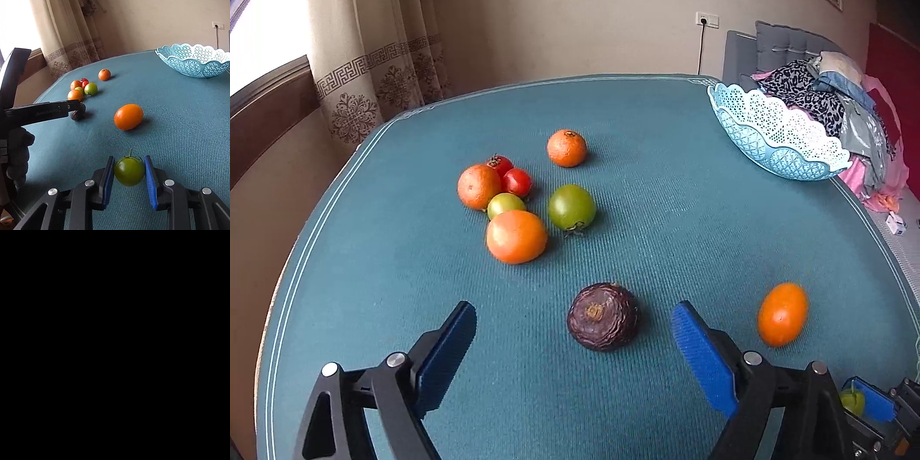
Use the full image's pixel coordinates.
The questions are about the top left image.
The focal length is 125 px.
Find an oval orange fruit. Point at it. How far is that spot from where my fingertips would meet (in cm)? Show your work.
Where the fingertips would meet: pixel (130, 162), depth ≈ 12.9 cm
Oval orange fruit: pixel (128, 116), depth ≈ 17.1 cm
Ahead = object depth - fingertip depth = 17.1 - 12.9 = 4.2 cm
Right of the fingertips ≈ -0.2 cm
Down from the fingertips ≈ -5.2 cm
Total distance = √(ahead² + right² + down²) = √(4.2² + (-0.2)² + (-5.2)²) = 6.7 cm
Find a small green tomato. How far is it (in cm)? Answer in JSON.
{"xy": [129, 172], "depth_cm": 10.4}
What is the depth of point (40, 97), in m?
0.448
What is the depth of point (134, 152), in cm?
16.1
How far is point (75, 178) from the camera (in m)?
0.151
